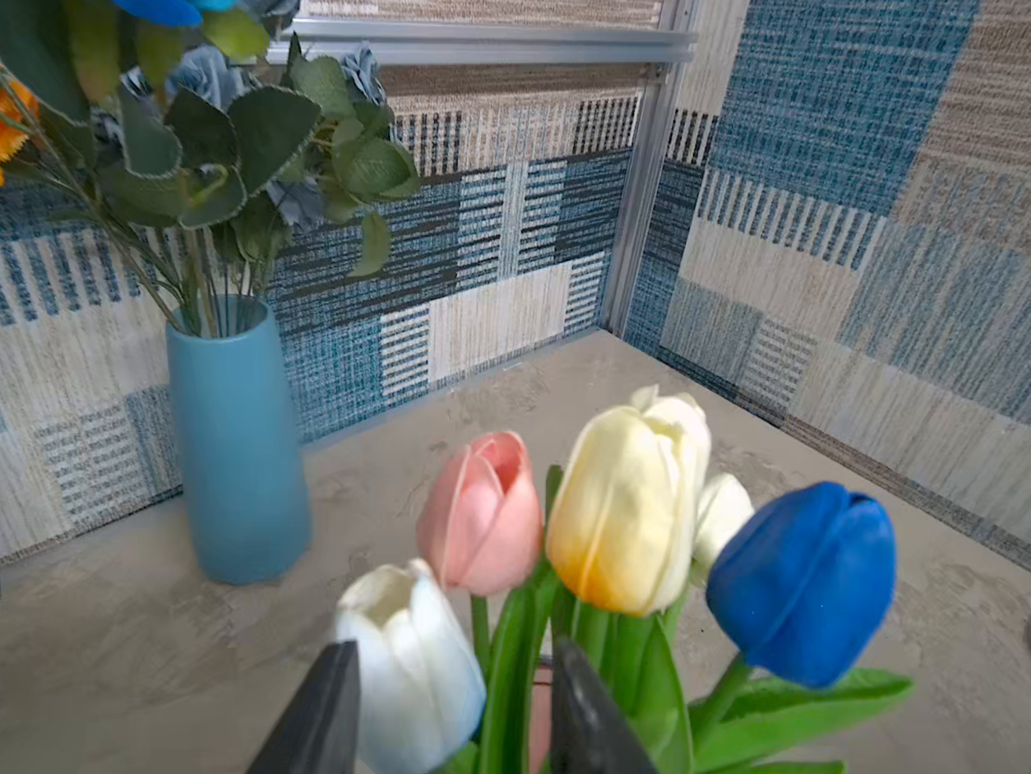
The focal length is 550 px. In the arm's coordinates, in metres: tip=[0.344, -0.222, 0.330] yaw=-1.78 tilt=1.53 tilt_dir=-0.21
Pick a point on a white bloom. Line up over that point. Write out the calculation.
White bloom: pixel (413, 674)
Where the gripper would land: below the picture
Gap right in the picture: about -0.006 m
Gap up in the picture: about 0.015 m
Picture right, in the arm's axes = (cos(yaw), sin(yaw)) = (cos(-1.78), sin(-1.78)) = (-0.208, -0.978)
Picture up, in the arm's axes = (-sin(yaw), cos(yaw)) = (0.978, -0.208)
Move = gap right * picture right + gap up * picture up = -0.006 * (-0.208, -0.978) + 0.015 * (0.978, -0.208) = (0.016, 0.003) m
New position = tip + move = (0.344, -0.222) + (0.016, 0.003) = (0.360, -0.219) m
Length of the move = sqrt(0.016^2 + 0.003^2) = 0.016 m
Lined up to begin with (within 0.02 m)? 0.016 < 0.02, so yes
